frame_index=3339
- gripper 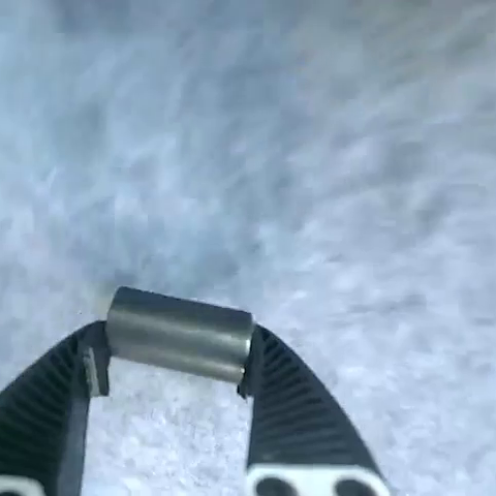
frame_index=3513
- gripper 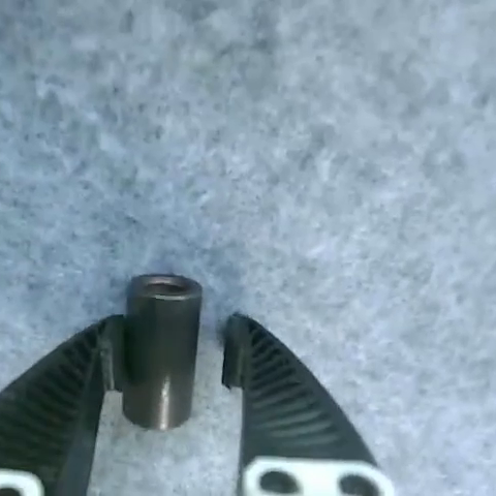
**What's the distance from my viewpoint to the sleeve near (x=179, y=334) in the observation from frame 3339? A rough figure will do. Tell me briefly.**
That's 4 inches.

